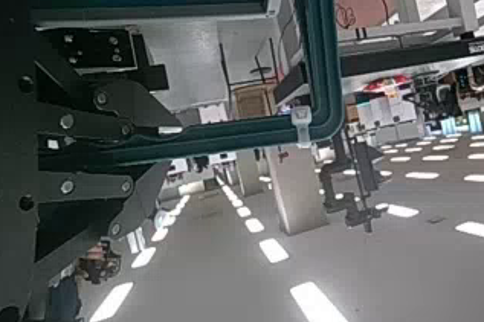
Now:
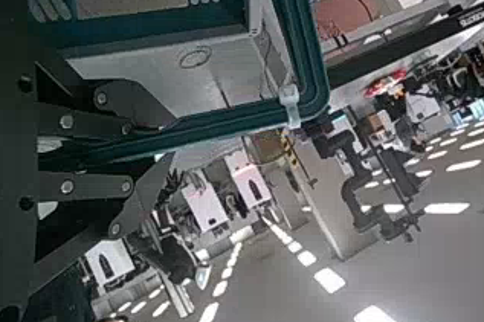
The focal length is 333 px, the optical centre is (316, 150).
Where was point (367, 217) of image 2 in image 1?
[337, 200]
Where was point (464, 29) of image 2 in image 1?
[470, 55]
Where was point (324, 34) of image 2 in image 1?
[341, 19]
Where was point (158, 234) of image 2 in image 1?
hidden
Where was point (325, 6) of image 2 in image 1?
out of view
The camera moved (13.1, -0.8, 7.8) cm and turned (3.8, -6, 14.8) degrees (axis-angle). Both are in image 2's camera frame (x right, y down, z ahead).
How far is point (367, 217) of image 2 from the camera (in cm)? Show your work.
Match in image 1: (337, 200)
Lens distortion: small
With the camera's turn undone = (337, 200) rotated by (-3.8, 6, -14.8) degrees = (388, 212)
Shift in x = 388 - 367 = 21 px
Pixels from centre = 388 - 316 = 72 px
Depth = (focal length * move right - pixels from centre * move ahead) / shift = (333 * 13.1 - 72 * 7.8) / 21 = (4362.3 - 561.6) / 21 = 3800.7 / 21 = 181.0 cm
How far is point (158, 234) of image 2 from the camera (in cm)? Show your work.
Match in image 1: hidden, so can't triangulate
Depth by eye ≈ 225.7 cm
